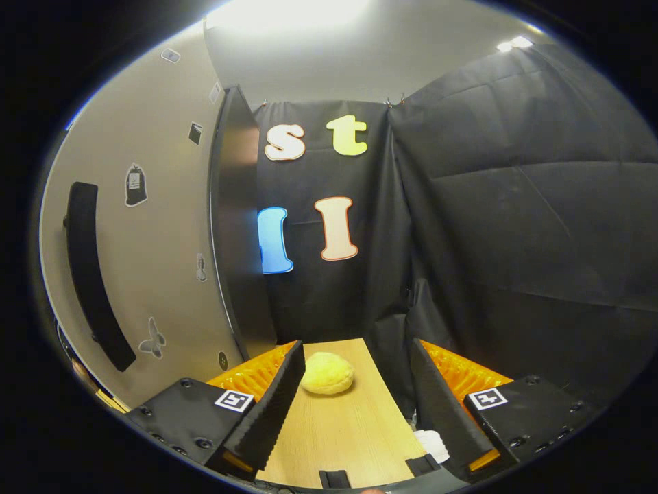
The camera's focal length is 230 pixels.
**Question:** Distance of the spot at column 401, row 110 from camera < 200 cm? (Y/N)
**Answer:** Y

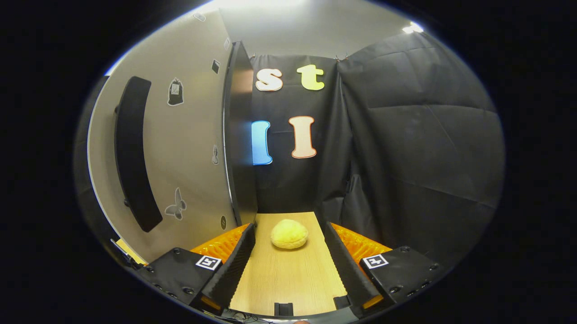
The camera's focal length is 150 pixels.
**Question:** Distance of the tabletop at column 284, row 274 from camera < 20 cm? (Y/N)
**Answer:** N

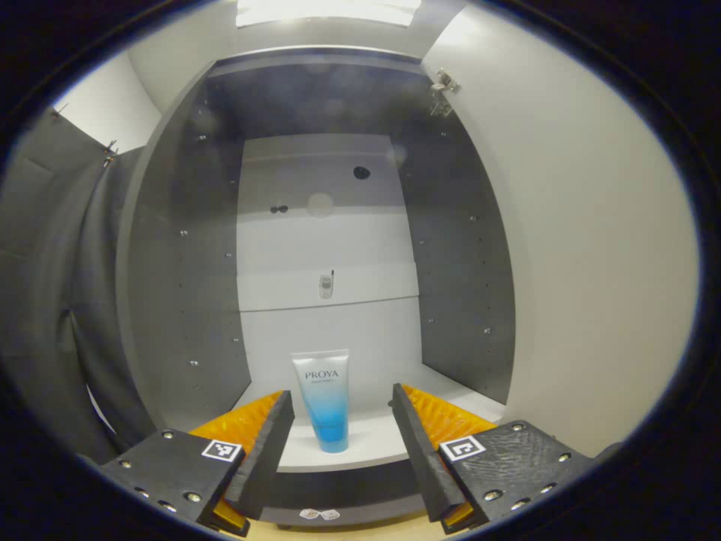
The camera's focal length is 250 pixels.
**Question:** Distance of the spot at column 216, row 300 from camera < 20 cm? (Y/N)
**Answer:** N

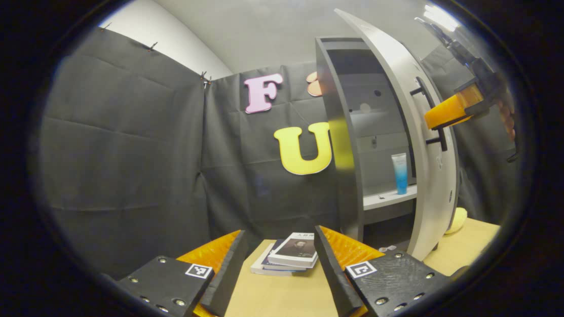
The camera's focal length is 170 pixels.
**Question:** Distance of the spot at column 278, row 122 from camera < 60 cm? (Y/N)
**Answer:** N

